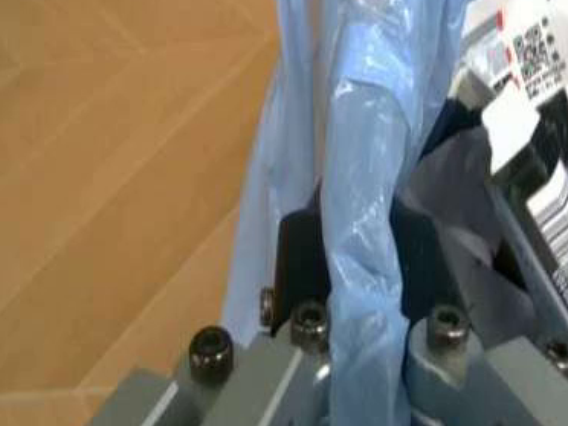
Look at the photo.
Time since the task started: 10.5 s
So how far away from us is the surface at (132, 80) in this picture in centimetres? 75.8 centimetres
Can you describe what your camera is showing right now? A thin, crinkled light-blue plastic bag or sheet hangs down between grey gripper parts with dark bolts, with a tan wood-look surface on the left and a white label with a QR code among dark and grey items at the upper right.
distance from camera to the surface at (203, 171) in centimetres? 66.1 centimetres
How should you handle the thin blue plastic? Hold it gently and move slowly so it doesn't tear or snag on the bolts.
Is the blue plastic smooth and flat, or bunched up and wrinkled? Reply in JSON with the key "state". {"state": "bunched up and wrinkled"}
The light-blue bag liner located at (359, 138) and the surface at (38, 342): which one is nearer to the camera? the light-blue bag liner located at (359, 138)
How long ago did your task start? Your task started 10.5 seconds ago.
